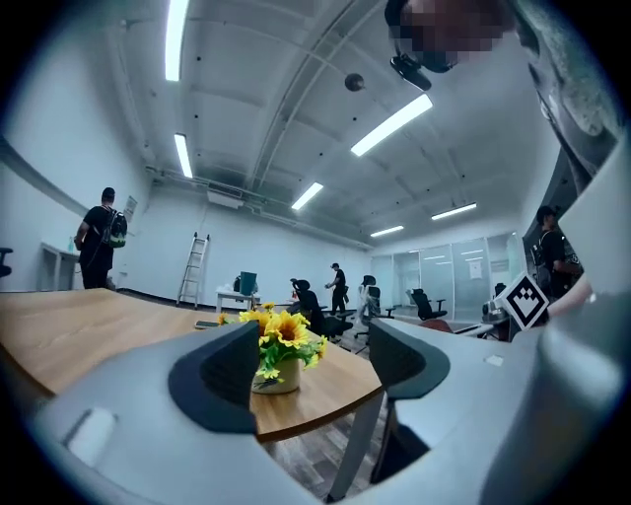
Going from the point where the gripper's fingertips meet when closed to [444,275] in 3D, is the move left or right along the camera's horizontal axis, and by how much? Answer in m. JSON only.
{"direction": "right", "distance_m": 4.205}

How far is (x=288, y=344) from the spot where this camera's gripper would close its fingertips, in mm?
183

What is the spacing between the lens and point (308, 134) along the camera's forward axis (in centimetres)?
249.1

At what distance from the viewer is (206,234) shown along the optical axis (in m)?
3.59

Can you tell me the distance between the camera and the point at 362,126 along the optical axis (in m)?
2.21

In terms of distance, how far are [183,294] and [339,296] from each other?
4.14 m

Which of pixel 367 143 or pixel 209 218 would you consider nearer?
pixel 367 143

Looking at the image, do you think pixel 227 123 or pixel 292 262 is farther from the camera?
pixel 292 262

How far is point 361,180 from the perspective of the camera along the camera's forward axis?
3.79 meters

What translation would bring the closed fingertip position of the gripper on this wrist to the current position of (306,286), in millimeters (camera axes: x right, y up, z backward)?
(-113, -400, -1627)

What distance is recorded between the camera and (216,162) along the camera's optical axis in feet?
9.62

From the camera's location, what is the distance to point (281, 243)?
4.71 m

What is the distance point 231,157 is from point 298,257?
3.47 m

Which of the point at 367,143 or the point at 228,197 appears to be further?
the point at 228,197

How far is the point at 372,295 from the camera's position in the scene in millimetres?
2472

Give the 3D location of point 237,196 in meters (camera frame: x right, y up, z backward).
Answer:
(-2.049, 1.369, -3.538)

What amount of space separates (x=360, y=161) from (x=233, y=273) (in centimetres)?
438.0

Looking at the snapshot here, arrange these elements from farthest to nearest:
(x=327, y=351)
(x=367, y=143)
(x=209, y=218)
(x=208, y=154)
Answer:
(x=209, y=218)
(x=208, y=154)
(x=367, y=143)
(x=327, y=351)

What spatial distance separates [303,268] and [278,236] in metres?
1.35

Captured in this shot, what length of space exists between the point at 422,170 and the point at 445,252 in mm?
2870

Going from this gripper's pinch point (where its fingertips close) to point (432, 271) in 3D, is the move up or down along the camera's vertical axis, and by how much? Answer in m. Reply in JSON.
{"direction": "down", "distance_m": 0.740}

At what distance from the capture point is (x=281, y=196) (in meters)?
4.44

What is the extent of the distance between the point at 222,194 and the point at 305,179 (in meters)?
2.24

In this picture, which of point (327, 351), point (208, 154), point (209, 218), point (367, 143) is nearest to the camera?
point (327, 351)

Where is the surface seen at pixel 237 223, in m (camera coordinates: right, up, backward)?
(-2.319, 0.753, -4.101)

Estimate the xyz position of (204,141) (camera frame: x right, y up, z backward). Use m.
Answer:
(-2.331, 2.268, -2.292)

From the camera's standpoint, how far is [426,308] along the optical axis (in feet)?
10.02
